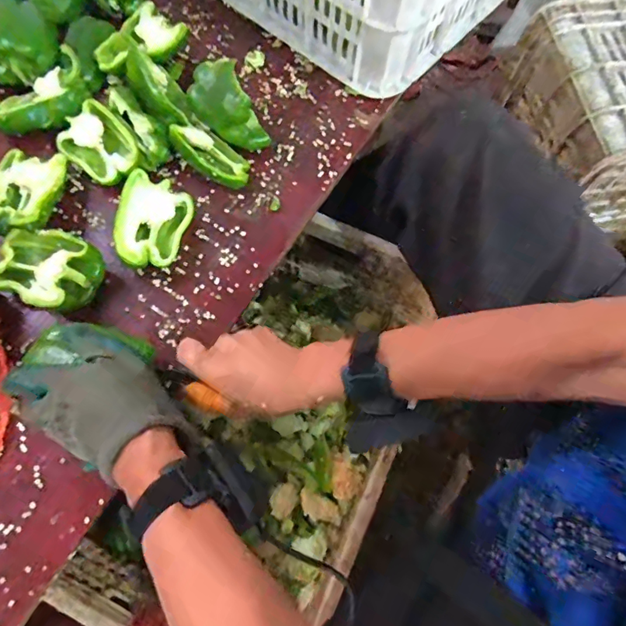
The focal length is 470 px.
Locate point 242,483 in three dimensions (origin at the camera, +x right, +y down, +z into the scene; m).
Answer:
(-0.086, 0.206, 0.565)

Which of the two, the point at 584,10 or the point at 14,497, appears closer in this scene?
the point at 14,497

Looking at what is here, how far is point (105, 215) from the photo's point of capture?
52.7 centimetres

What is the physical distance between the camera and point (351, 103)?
1.959 feet

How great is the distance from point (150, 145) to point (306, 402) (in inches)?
13.86

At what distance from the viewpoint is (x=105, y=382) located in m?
0.369

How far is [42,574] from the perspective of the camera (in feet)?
1.335

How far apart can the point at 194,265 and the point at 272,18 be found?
0.362 meters

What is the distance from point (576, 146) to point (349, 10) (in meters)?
0.361

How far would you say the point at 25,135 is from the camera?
551mm

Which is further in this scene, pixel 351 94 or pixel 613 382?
pixel 351 94

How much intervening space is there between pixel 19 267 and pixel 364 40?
0.450m

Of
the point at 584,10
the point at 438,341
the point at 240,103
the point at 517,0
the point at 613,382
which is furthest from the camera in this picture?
the point at 517,0

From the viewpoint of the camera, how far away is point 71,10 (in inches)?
23.78

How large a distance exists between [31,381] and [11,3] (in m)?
0.483

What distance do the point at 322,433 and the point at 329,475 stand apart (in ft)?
0.169

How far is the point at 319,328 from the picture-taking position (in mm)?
673

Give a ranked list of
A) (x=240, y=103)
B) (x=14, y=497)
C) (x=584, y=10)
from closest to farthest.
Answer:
1. (x=14, y=497)
2. (x=240, y=103)
3. (x=584, y=10)

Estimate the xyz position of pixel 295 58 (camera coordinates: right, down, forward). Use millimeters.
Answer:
(-23, -335, 616)

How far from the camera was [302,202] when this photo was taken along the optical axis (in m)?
0.541

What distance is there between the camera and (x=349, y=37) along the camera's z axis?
549mm

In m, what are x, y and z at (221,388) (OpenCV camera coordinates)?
(-0.076, 0.063, 0.391)

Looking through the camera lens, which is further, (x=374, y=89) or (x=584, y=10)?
(x=584, y=10)
